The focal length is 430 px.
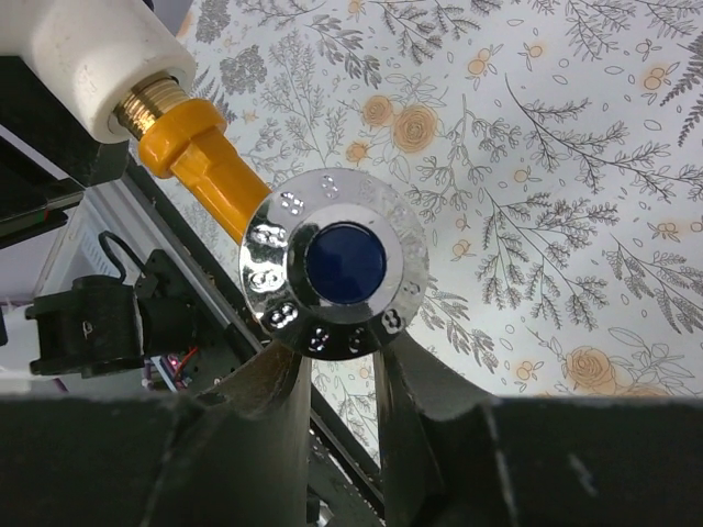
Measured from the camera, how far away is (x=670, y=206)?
0.860ft

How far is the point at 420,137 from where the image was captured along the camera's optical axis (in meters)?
0.350

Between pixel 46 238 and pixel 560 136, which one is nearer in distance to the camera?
pixel 560 136

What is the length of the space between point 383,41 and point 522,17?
0.374ft

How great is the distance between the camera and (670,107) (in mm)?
264

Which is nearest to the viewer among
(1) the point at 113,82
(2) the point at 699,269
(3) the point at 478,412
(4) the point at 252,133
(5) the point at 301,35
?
(3) the point at 478,412

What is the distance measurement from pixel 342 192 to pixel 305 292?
0.078ft

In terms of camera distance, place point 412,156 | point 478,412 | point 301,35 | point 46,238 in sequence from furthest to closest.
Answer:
point 46,238 → point 301,35 → point 412,156 → point 478,412

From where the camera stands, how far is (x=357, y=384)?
0.374m

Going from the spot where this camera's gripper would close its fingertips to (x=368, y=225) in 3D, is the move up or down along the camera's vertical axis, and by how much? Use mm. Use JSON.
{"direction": "up", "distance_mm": 26}

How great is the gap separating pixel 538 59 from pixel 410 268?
0.284m

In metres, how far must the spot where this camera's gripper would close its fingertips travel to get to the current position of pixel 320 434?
0.279

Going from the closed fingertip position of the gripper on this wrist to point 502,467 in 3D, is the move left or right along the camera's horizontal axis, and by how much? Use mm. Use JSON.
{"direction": "right", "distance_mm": 16}

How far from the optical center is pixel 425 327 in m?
0.343

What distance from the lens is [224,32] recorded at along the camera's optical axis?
1.565 feet

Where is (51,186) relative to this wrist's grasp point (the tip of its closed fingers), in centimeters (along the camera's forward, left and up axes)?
(2.4, 11.9, 5.0)

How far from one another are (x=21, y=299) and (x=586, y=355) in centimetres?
79.1

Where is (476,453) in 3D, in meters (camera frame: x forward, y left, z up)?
(0.045, -0.013, -0.020)

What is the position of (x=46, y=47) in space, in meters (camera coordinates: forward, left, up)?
(0.110, 0.078, 0.056)

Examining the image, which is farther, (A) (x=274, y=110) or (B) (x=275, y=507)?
(A) (x=274, y=110)

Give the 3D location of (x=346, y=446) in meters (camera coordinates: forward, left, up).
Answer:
(0.379, 0.003, -0.160)

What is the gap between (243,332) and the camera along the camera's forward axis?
0.454 m

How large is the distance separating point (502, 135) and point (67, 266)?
2.089 ft

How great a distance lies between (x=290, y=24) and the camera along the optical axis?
42.6 cm

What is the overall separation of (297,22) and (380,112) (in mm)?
143

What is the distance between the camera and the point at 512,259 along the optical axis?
310 millimetres

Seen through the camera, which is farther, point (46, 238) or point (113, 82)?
point (46, 238)
